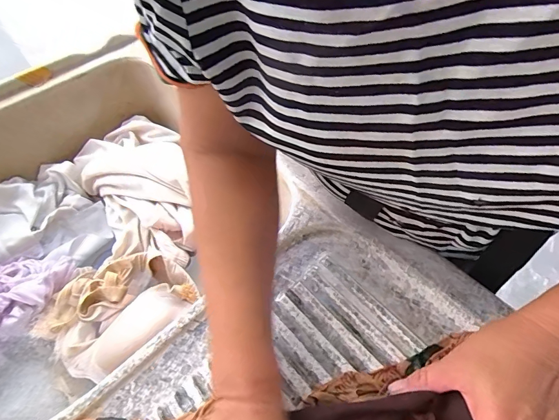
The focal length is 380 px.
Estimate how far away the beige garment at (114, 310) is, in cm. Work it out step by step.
Opposite edges: (58, 356), (173, 261)
True span ≈ 19.4 cm
Apparent span = sqrt((173 - 58)^2 + (356 - 261)^2) = 149 px
Distance = focal length * true span / apparent span = 380 * 19.4 / 149 = 49.5 cm
